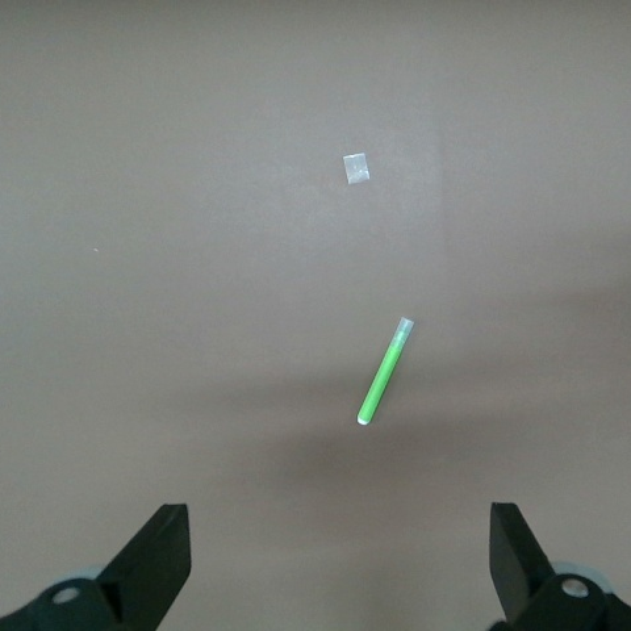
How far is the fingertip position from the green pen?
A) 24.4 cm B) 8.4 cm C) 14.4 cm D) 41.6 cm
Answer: D
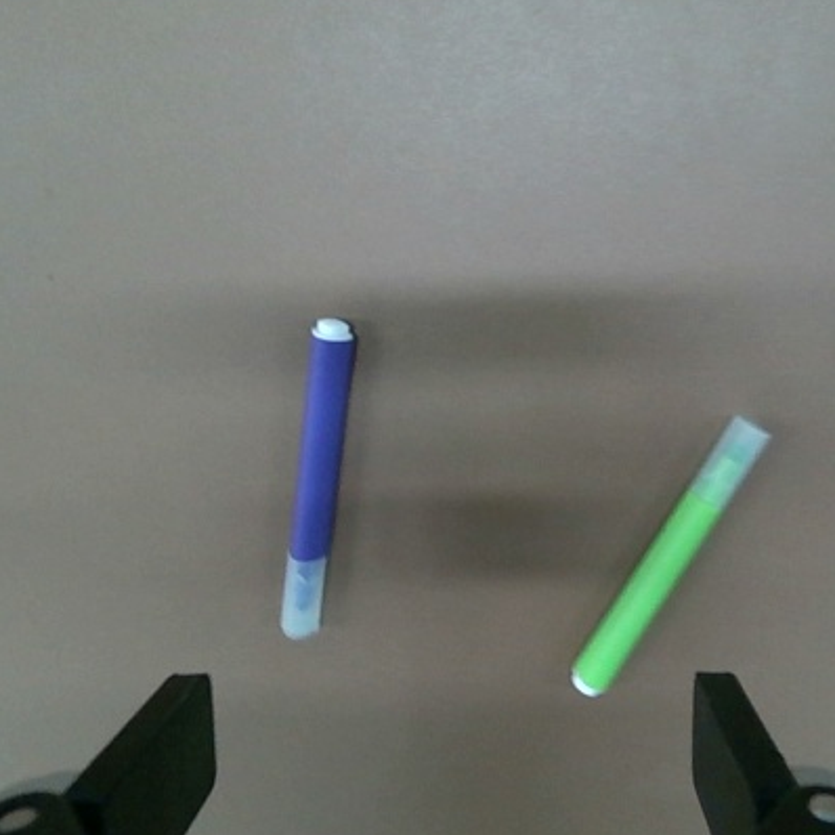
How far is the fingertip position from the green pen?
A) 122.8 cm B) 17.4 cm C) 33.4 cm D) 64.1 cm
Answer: B
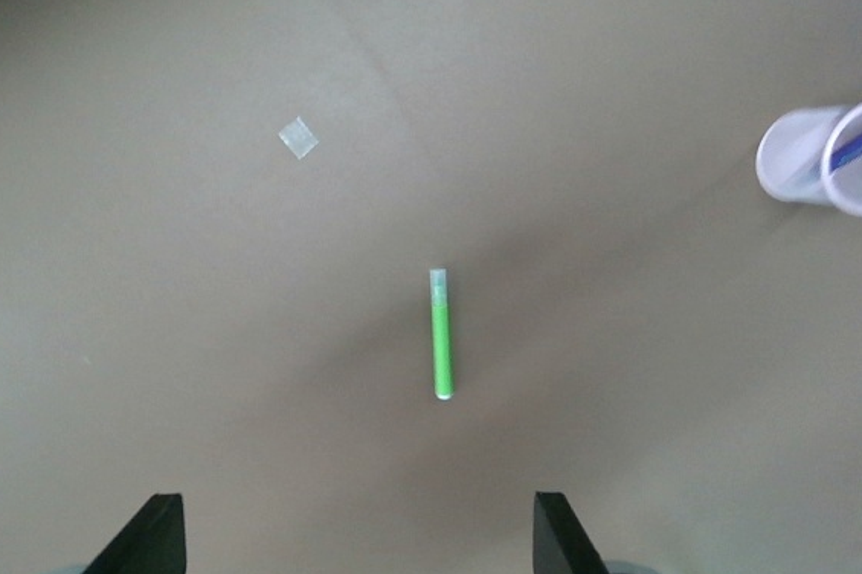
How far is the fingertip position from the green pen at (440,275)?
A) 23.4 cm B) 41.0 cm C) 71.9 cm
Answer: B
